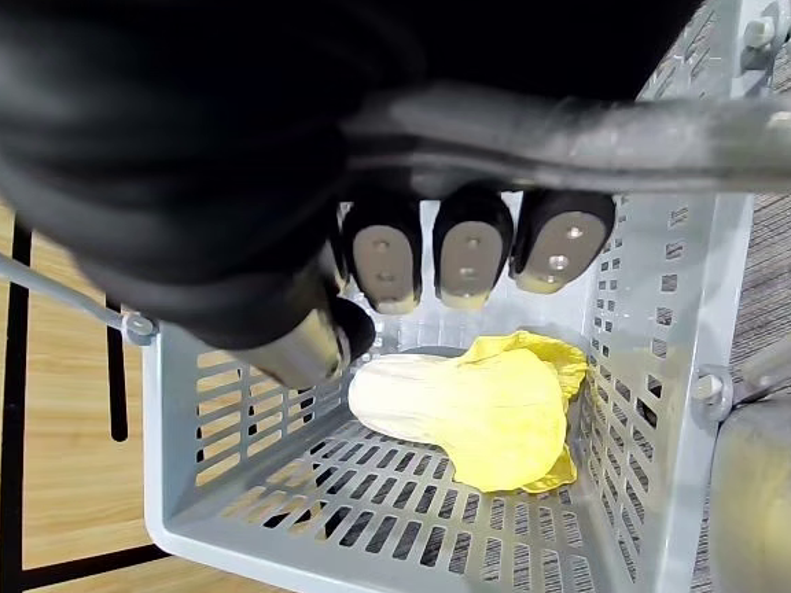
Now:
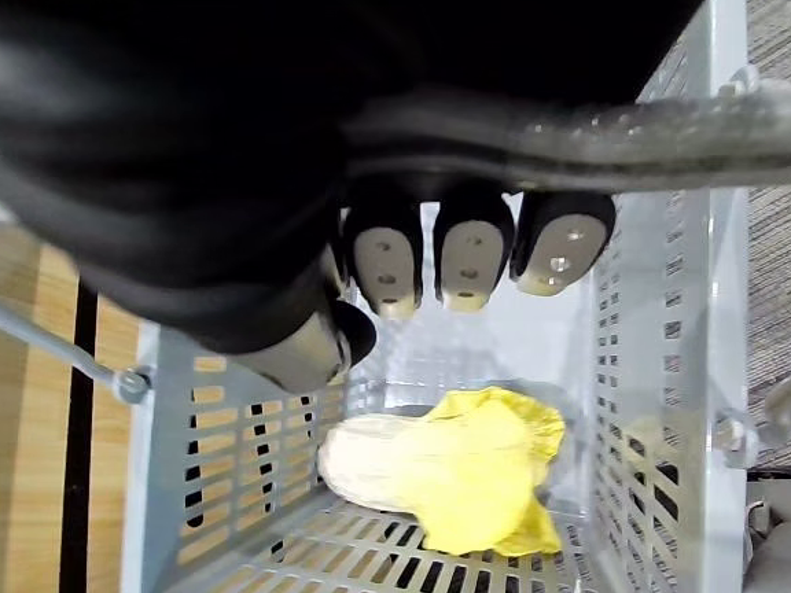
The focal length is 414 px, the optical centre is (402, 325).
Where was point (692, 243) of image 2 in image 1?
hidden
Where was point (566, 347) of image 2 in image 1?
hidden
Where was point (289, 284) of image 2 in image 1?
on the gripper
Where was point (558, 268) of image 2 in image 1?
on the gripper
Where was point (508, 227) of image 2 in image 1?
on the gripper
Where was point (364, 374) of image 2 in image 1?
hidden
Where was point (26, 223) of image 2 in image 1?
on the gripper
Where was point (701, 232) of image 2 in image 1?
hidden
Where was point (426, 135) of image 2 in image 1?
on the gripper
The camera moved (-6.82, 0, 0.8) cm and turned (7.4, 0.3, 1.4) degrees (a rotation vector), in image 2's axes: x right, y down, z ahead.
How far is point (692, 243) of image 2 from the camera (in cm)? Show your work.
In image 1: hidden, so can't triangulate
Depth by eye ≈ 14.0 cm
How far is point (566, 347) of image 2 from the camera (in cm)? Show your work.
In image 1: hidden, so can't triangulate
Depth by eye ≈ 31.6 cm
